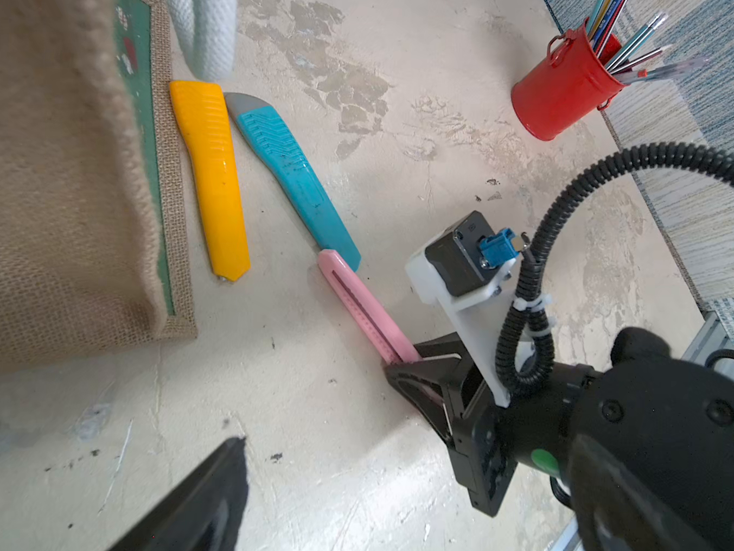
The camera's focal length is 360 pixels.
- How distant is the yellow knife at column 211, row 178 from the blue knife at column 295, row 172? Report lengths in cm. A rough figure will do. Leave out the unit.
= 6
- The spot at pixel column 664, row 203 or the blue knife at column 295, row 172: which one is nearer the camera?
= blue knife at column 295, row 172
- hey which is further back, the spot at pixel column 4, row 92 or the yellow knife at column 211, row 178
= yellow knife at column 211, row 178
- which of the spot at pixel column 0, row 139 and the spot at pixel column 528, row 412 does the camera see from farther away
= spot at pixel column 528, row 412
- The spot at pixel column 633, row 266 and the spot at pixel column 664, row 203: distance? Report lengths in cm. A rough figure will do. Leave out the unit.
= 20
